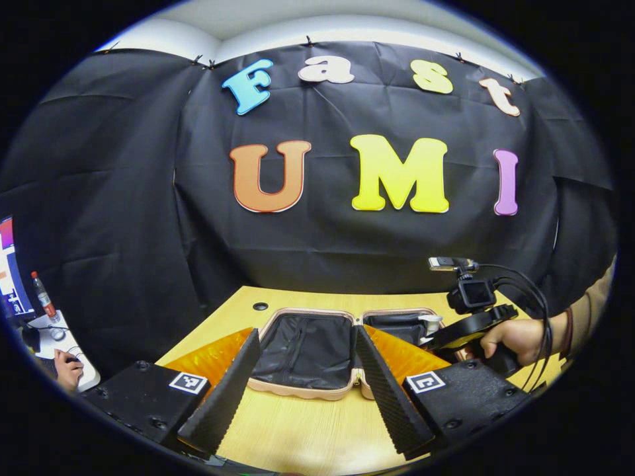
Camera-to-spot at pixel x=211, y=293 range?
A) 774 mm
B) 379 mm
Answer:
A
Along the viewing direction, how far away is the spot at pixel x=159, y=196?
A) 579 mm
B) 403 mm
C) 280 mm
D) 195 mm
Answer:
A
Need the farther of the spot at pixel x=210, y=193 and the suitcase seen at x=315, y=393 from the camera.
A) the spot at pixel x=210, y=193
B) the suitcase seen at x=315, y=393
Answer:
A
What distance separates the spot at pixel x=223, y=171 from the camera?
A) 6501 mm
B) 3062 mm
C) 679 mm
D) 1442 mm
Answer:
C
